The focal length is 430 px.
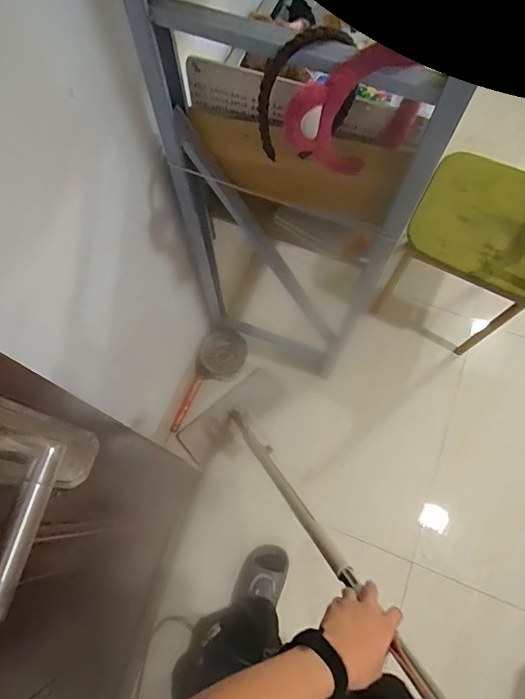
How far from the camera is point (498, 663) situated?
1152mm

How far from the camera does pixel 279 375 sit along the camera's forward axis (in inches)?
54.26

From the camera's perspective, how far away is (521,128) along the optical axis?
194.5cm

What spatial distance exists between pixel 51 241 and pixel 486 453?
4.321 feet

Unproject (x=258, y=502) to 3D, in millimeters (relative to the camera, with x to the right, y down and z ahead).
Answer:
(-13, 449, 1252)

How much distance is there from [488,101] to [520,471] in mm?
1700

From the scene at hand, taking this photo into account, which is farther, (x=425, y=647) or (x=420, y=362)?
(x=420, y=362)

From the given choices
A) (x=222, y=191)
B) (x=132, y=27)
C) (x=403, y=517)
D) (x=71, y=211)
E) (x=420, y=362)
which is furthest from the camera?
(x=420, y=362)

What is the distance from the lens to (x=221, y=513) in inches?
49.51

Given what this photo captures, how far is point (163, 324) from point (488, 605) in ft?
3.874

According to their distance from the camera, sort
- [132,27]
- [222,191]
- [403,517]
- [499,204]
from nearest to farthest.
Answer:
[132,27] < [222,191] < [499,204] < [403,517]

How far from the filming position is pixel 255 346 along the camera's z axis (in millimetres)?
1413

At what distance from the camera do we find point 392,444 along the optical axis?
4.322 feet

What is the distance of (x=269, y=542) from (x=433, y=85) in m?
1.139

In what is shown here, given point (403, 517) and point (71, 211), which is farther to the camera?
point (403, 517)

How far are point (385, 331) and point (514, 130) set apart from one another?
135.4 centimetres

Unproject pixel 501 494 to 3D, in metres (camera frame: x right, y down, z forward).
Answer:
(0.721, 0.437, 1.288)

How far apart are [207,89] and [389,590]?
1266 millimetres

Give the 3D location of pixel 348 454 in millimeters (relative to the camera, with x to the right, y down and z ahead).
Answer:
(261, 320, 1300)

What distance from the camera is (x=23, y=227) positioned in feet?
1.727

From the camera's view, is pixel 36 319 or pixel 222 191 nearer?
pixel 36 319

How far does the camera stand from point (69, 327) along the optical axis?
0.676 m

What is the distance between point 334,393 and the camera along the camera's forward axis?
52.81 inches
